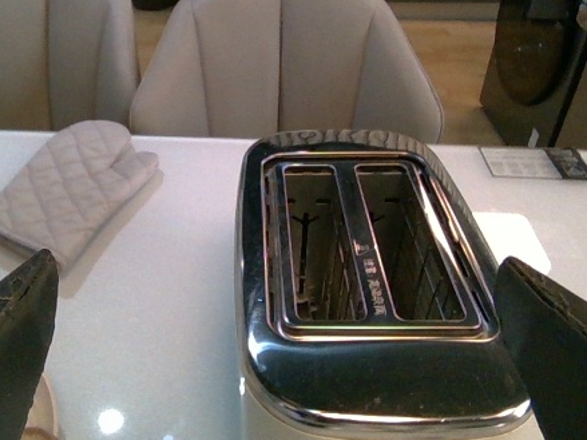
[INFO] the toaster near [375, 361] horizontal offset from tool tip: 6.2 centimetres right
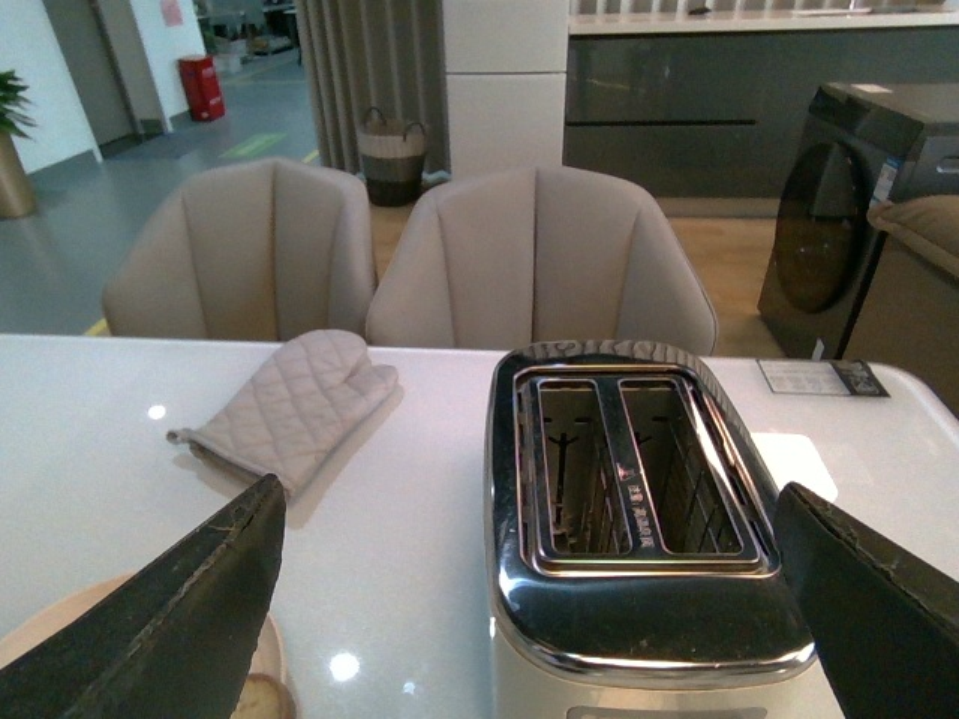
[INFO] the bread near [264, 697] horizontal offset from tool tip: 14.0 centimetres left
